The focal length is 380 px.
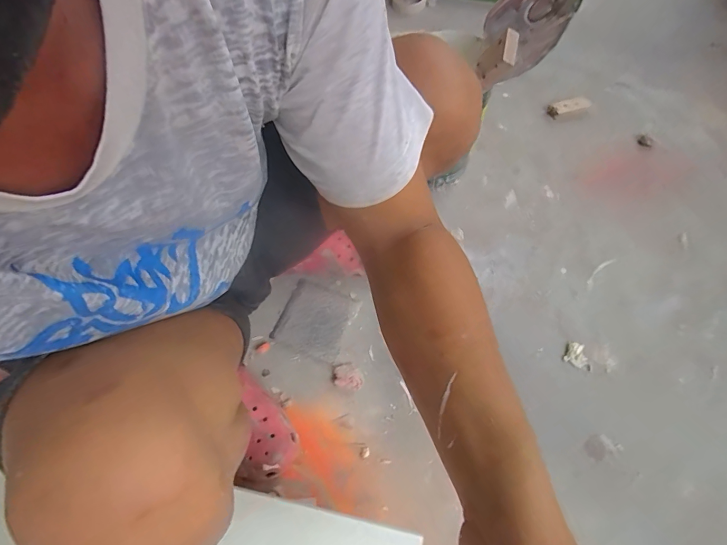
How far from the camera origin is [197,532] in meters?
0.203

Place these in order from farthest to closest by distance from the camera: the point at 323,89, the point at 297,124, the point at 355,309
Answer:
1. the point at 355,309
2. the point at 297,124
3. the point at 323,89

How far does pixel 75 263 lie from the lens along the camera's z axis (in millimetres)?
235

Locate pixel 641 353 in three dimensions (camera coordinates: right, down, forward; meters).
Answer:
(0.445, 0.130, 0.617)

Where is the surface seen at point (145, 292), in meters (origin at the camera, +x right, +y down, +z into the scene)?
(-0.153, 0.014, 0.271)

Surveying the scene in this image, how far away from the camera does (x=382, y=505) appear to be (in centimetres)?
53.9

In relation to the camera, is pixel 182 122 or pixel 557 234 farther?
pixel 557 234

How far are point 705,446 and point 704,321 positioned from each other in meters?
0.200

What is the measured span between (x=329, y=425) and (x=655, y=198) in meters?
0.711

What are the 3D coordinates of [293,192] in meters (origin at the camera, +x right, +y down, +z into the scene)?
(-0.071, -0.081, 0.390)

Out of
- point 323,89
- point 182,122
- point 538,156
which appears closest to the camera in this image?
point 182,122

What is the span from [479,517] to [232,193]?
243mm

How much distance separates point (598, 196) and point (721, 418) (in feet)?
1.304

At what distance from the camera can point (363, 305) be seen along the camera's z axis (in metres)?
0.658

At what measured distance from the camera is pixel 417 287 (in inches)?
10.91

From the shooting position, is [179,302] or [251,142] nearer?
[251,142]

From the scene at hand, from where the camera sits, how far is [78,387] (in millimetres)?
228

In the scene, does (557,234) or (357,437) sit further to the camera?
(557,234)

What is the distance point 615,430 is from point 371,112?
0.593 meters

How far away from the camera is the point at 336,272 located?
62.6cm

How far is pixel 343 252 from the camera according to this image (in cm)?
63.7

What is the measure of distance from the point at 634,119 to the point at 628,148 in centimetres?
8.3

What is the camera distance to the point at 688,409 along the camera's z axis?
57.9 cm
